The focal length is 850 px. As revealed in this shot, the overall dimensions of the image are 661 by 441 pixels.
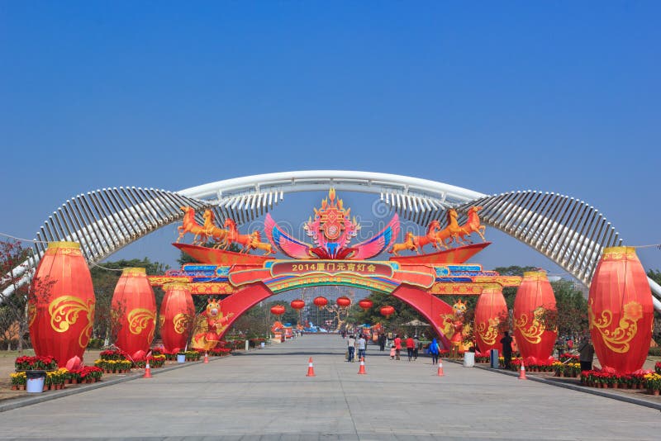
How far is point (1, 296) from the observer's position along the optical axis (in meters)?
22.7

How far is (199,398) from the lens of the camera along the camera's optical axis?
17.2 meters

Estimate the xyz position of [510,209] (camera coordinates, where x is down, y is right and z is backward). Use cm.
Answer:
(-59, 954, -4494)

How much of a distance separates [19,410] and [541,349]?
19784mm

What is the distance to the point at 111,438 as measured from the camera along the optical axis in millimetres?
10633

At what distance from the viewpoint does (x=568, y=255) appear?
1695 inches

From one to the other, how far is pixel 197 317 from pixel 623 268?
2392cm

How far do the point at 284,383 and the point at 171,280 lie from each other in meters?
20.8

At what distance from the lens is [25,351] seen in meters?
50.5

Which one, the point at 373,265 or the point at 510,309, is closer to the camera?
the point at 373,265

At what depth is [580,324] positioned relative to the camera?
32.8 m

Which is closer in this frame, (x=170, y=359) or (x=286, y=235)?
(x=170, y=359)

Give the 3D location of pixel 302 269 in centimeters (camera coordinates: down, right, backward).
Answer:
(248, -140, -4275)

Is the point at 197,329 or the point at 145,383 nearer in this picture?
the point at 145,383

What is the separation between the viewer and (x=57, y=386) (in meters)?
19.2

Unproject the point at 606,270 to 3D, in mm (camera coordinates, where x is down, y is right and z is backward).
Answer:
(1286, 7087, -21766)

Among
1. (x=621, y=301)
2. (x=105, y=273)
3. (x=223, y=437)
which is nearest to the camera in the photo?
(x=223, y=437)

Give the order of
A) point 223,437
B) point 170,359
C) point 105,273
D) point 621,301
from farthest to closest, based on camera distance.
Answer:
1. point 105,273
2. point 170,359
3. point 621,301
4. point 223,437

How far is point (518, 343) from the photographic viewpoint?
99.1ft

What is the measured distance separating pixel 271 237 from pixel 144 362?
16.8 metres

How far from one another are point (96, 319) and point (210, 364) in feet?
17.3

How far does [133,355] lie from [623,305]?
53.6ft

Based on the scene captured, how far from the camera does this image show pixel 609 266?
2178cm
